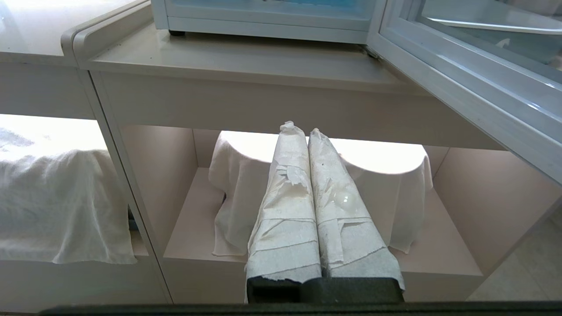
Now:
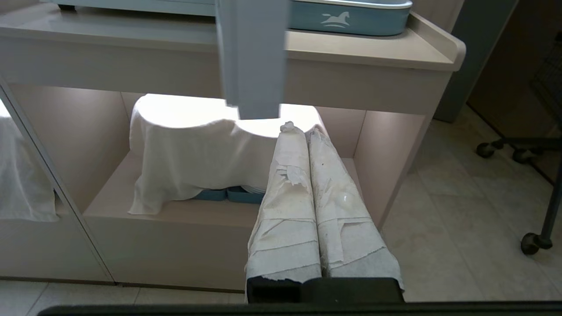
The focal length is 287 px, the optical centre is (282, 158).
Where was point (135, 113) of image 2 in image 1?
[221, 143]
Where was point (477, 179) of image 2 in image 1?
hidden
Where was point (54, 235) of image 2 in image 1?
[125, 276]
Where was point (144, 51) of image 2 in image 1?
[294, 90]
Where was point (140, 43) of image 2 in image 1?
[295, 82]
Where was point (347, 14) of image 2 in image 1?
[507, 41]
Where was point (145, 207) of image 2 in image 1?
[230, 246]
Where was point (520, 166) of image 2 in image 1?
out of view
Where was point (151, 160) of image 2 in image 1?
[243, 197]
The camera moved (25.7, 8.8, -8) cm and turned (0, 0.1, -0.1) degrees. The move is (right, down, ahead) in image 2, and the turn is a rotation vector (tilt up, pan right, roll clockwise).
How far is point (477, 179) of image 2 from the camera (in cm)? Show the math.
In image 1: hidden, so can't triangulate
Depth by eye ≈ 163.0 cm
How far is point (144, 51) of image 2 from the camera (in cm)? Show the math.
In image 1: (294, 90)
Lens distortion: small
Corrected for the turn = (294, 90) rotated by (0, -0.1, 0.1) degrees = (294, 90)
Shift in x = 294 - 144 = 150 px
Pixels from centre = 294 - 282 = 12 px
Depth = (focal length * move right - pixels from centre * move ahead) / shift = (287 * 25.7 - 12 * (-8)) / 150 = (7375.9 - (-96)) / 150 = 7471.9 / 150 = 49.8 cm
